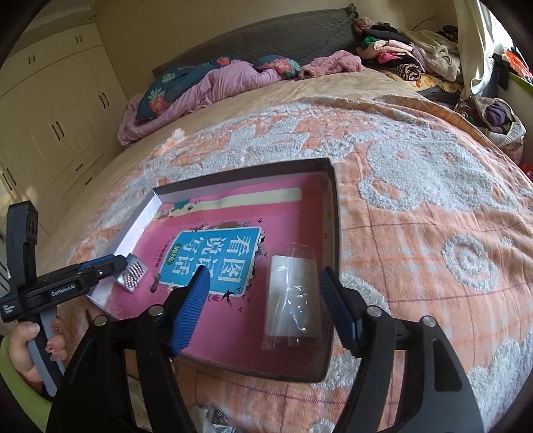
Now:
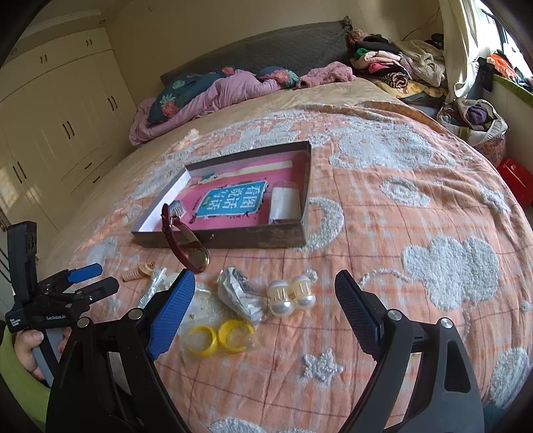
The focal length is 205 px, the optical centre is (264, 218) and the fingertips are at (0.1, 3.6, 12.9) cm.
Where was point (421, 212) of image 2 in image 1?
[491, 302]
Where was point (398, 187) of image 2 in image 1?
[465, 253]
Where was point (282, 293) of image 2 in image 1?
out of view
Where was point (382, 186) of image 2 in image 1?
[446, 253]
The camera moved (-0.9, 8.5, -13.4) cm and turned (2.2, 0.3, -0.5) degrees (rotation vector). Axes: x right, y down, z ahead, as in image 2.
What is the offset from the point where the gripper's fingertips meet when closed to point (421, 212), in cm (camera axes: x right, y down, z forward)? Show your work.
In image 1: (491, 302)
Lens distortion: too large to triangulate
Depth: about 20.9 cm
Right of the camera: about 20.3 cm
Down from the camera: about -0.9 cm
Offset = (right, down, depth) - fingertips = (20.3, -0.9, 20.9) - (0.1, 3.6, 12.9) = (20.2, -4.5, 8.0) cm
Is that point where the fingertips would close? no
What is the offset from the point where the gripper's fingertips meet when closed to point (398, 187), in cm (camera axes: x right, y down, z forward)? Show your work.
In image 1: (465, 253)
Lens distortion: too large to triangulate
Depth: about 25.3 cm
Right of the camera: about 19.7 cm
Down from the camera: about -4.6 cm
Offset = (right, down, depth) - fingertips = (19.7, -4.6, 25.3) - (0.1, 3.6, 12.9) = (19.6, -8.2, 12.4) cm
Is that point where the fingertips would close? no
